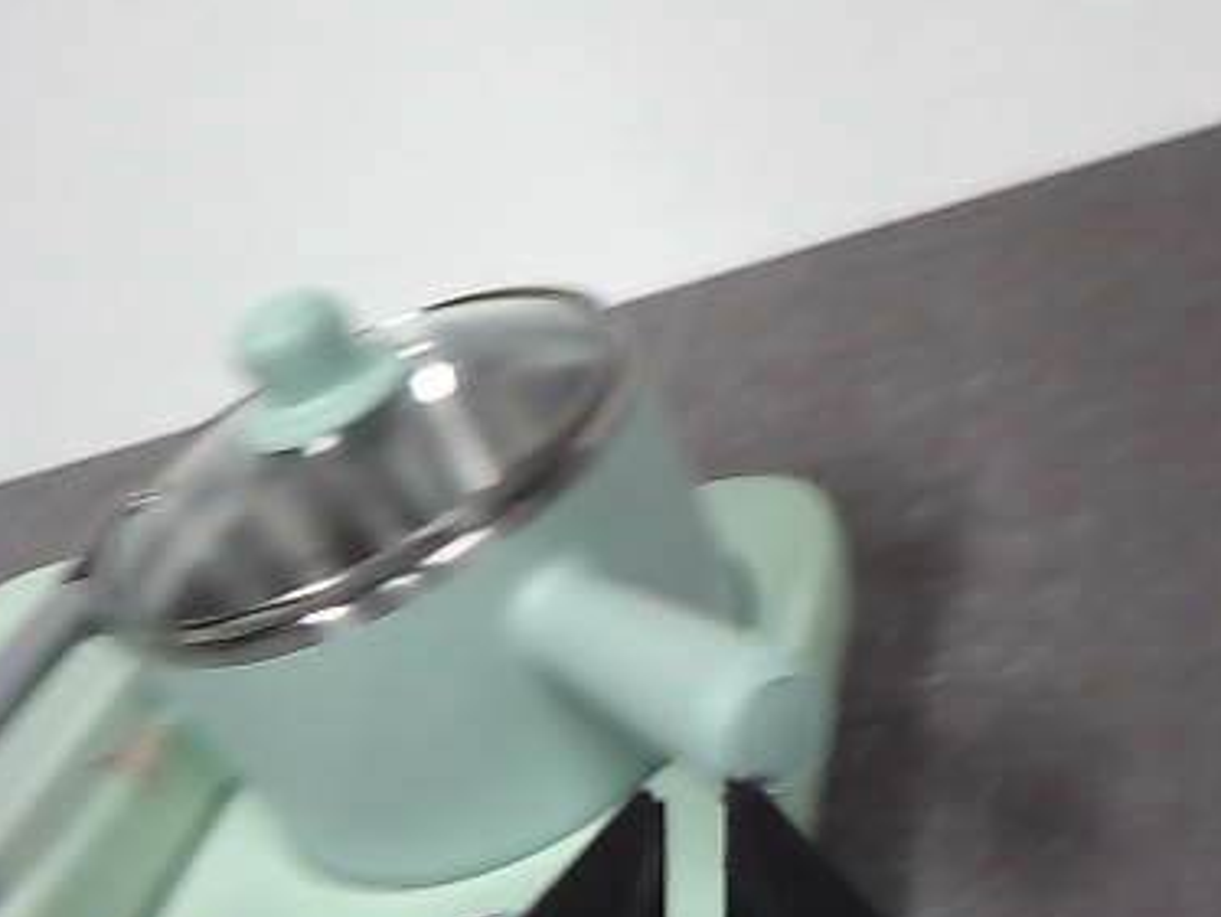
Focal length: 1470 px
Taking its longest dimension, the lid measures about 14.3 cm.
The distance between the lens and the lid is 38.1 cm.
